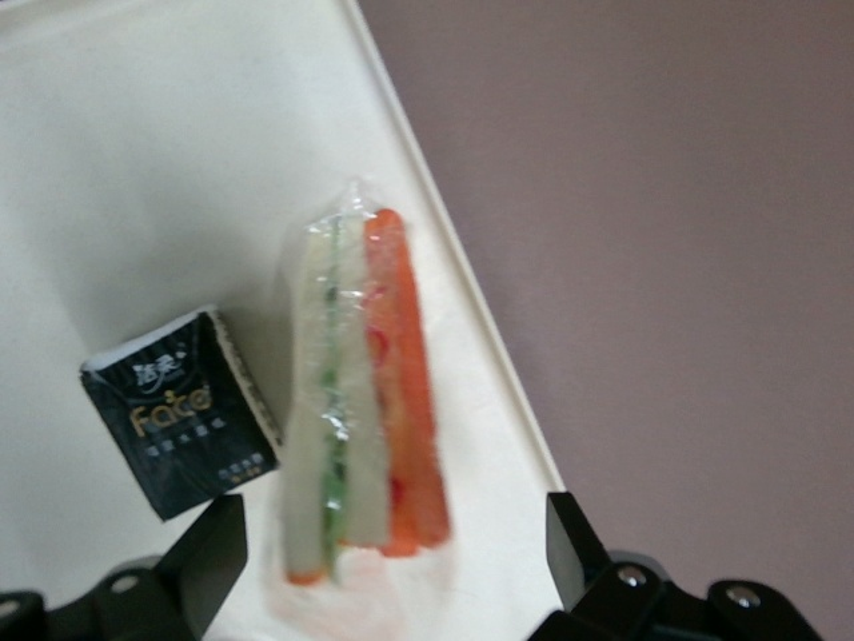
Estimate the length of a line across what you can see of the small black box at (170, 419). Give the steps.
Real size ~ 5.5 cm
Opposite edges: (117, 446), (249, 381)
Size in the image = sqrt((249 - 117)**2 + (446 - 381)**2) = 147 px
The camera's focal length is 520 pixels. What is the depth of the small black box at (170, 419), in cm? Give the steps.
Distance = focal length * real size / size in the image = 520 * 5.5 / 147 = 19.5 cm
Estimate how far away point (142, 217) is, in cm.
22.1
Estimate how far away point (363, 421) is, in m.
0.191
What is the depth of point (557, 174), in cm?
25.1
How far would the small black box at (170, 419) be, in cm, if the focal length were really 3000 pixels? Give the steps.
Distance = focal length * real size / size in the image = 3000 * 5.5 / 147 = 112.2 cm
